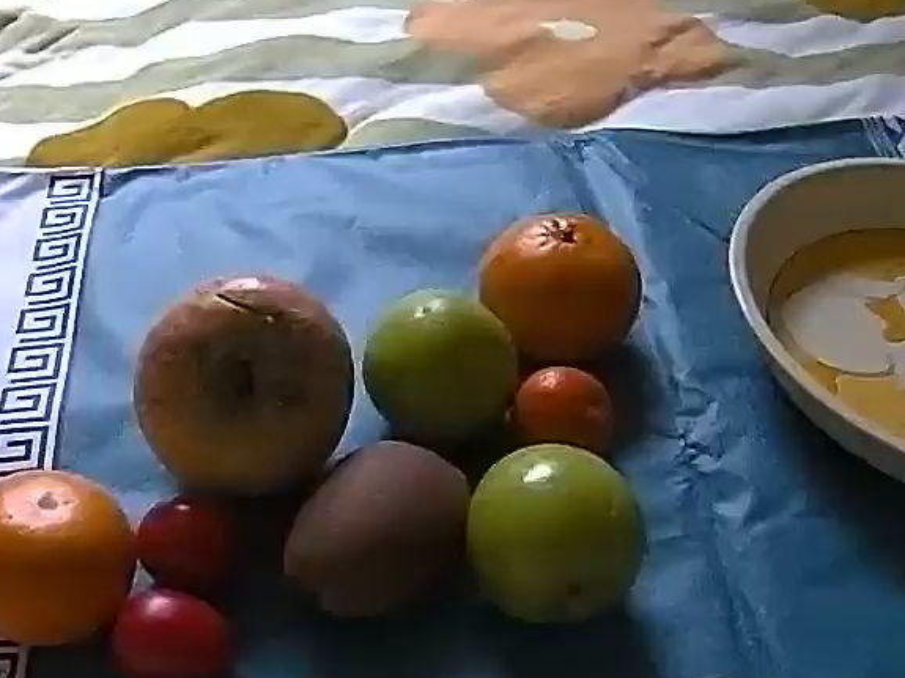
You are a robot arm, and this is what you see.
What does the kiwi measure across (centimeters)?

6.0 centimeters.

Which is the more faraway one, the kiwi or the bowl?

The bowl.

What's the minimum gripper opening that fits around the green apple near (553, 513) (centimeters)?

5.3 centimeters.

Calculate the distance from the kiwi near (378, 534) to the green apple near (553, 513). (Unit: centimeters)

5.3 centimeters.

